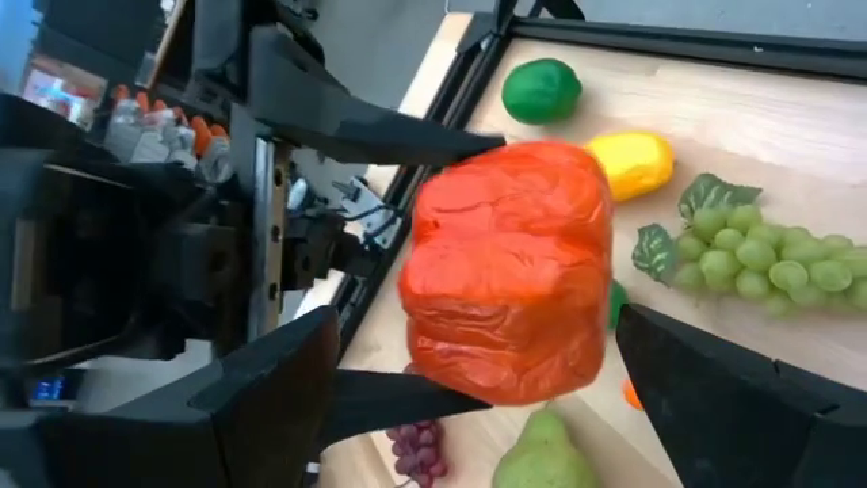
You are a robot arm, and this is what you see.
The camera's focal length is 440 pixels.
Sweeping upward from the bottom border of the picture, would the pear be reached after the wrinkled orange-red fruit near x=507, y=270?
=> no
Using a heat-style depth colormap where near is light and far is dark, would the pear or the wrinkled orange-red fruit near x=507, y=270 be the lighter patch? Answer the wrinkled orange-red fruit near x=507, y=270 or the pear.
=> the wrinkled orange-red fruit
